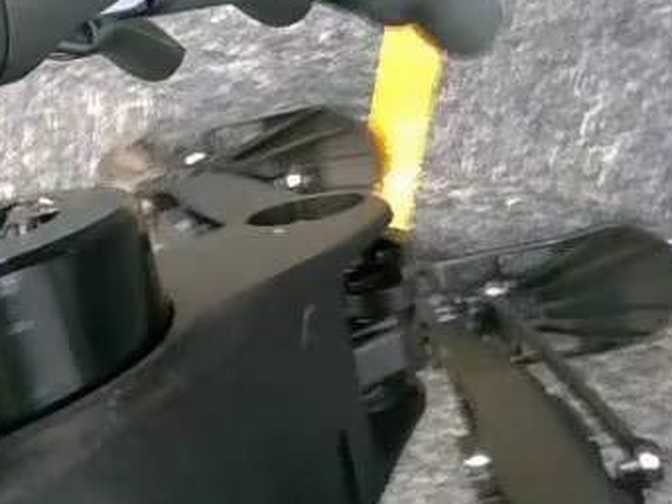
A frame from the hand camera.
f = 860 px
Q: From the camera, how far is the spot at pixel [531, 36] in centimetres? Number only.
A: 42
Q: So how far away from us is the spot at pixel [623, 144] in this picture in centimetres? Number only.
A: 43
Q: Has the spot at pixel [529, 130] got more than 80 cm of space between it and the camera? Write 1 for yes and 0 for no.
A: 0
Q: Checking: how far is the spot at pixel [647, 67] from my camera right now in centimetres? Number only.
A: 42
Q: How far does the camera sit from the spot at pixel [609, 184] in centimetres? Number only.
A: 44
Q: Find the distance between the spot at pixel [623, 144] and the spot at pixel [529, 130]. Report lengths in centimetres. Number only.
A: 5
